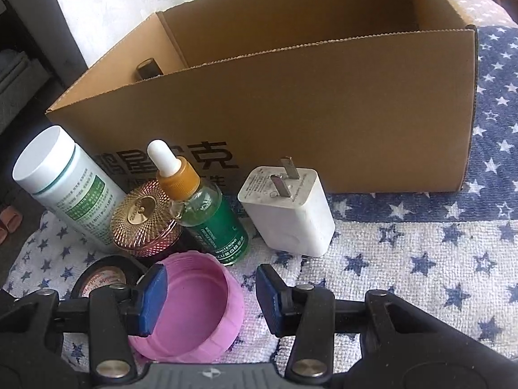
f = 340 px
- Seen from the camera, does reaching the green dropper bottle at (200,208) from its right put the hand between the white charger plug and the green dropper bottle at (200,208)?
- Yes.
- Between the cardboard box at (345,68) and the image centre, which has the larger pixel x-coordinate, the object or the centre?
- The object.
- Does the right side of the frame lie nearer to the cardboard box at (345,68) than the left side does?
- Yes.
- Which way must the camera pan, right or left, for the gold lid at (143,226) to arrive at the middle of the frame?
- Left.
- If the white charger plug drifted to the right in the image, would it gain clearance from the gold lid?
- Yes.
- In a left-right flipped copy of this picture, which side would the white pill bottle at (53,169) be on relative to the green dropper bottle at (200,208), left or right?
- Right.
